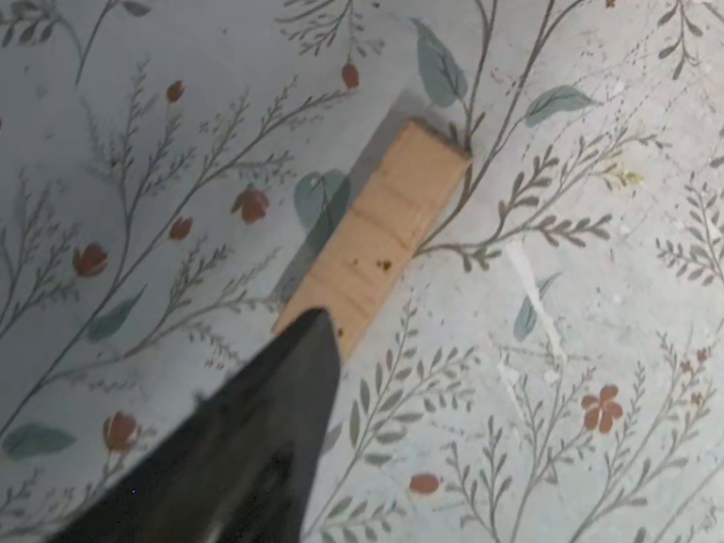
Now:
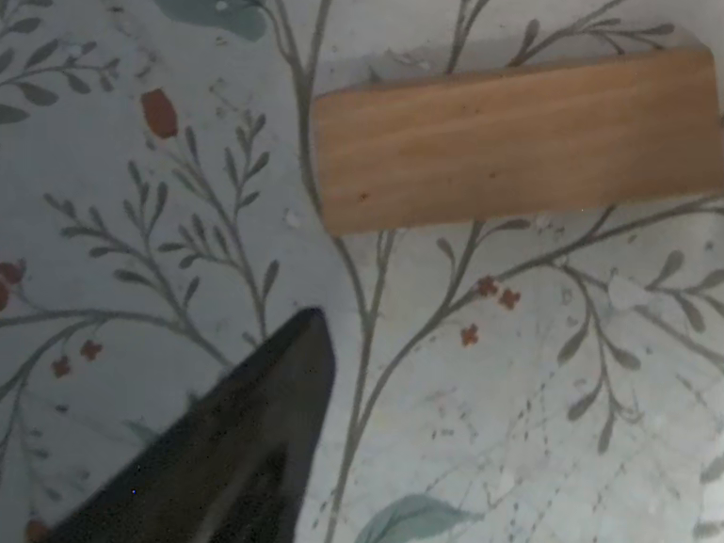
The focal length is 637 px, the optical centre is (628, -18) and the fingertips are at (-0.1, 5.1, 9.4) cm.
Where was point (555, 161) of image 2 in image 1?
out of view
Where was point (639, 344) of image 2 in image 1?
[703, 23]
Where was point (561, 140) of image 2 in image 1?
out of view
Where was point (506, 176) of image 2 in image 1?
out of view
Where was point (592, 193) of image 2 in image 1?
out of view
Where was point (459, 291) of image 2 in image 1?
out of view
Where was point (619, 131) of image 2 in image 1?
out of view
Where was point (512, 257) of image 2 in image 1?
out of view
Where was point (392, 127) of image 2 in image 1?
out of view
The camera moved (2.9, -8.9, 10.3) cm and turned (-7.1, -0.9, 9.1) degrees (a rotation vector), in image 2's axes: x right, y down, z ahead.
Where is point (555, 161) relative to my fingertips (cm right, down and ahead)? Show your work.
Same point in image 1: out of view, so can't triangulate
Depth by eye ≈ 11.8 cm
Right of the camera ≈ -1.3 cm
Down from the camera ≈ 3.1 cm
Offset = (right, down, depth) - fingertips = (-1.3, 3.1, 11.8) - (-0.1, 5.1, 9.4) = (-1.2, -2.0, 2.4) cm
Between the fingers? no
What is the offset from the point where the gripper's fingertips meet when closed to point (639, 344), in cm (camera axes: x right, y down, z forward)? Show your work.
Same point in image 1: (703, 23)
Lens distortion: small
Corrected for the turn = (703, 23) rotated by (7.1, 0.9, -9.1) degrees = (712, -69)
Parallax in y = -69 - 344 = -413 px
Pixels from centre = -69 - (-18) = -51 px
Depth = (focal length · move down - pixels from centre · move ahead) / parallax = (637 · (-8.9) - (-51) · 10.3) / (-413) = (-5669.3 - (-525.3)) / (-413) = -5144 / (-413) = 12.5 cm
Right of the camera ≈ 0.2 cm
Down from the camera ≈ 6.7 cm
Offset = (right, down, depth) - fingertips = (0.2, 6.7, 12.5) - (-0.1, 5.1, 9.4) = (0.3, 1.6, 3.1) cm
Between the fingers? no
